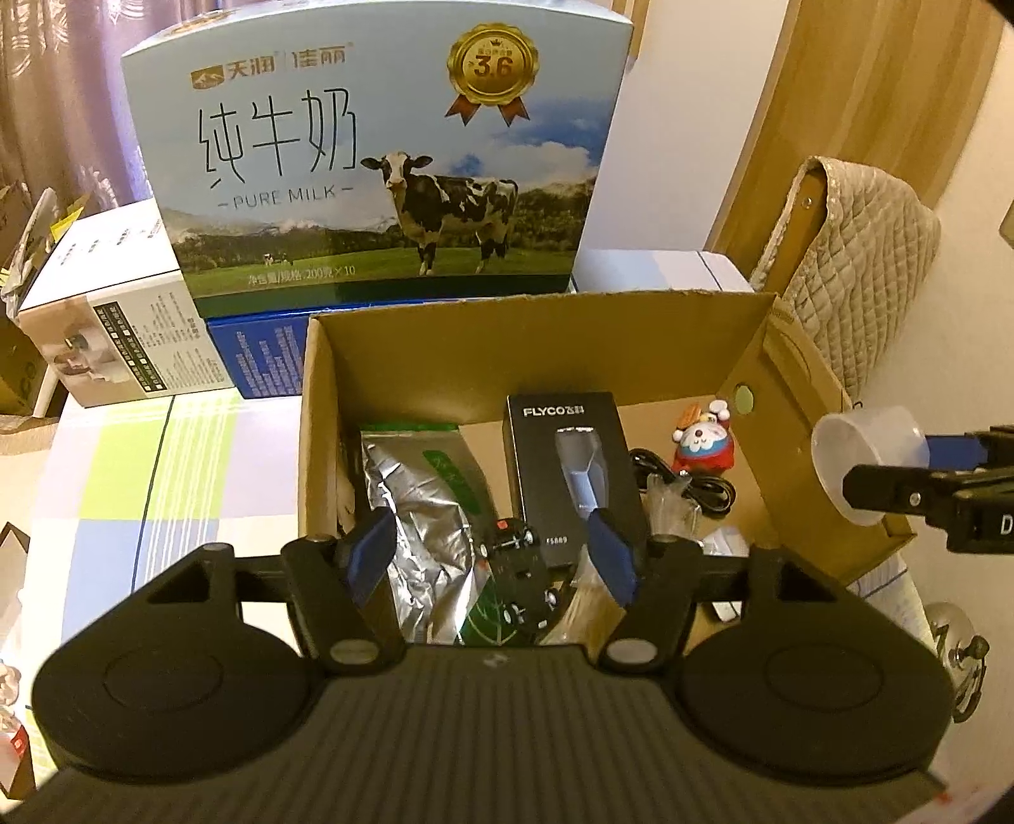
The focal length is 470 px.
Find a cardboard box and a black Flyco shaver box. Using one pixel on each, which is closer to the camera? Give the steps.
Cardboard box: pixel (279, 118), depth ≈ 19.7 cm
Black Flyco shaver box: pixel (568, 461), depth ≈ 30.6 cm
Depths: 19.7 < 30.6
Closer: cardboard box
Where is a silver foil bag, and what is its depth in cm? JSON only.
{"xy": [420, 473], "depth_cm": 29.4}
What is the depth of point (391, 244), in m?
0.278
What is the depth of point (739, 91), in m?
0.429
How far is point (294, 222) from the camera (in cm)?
25.0
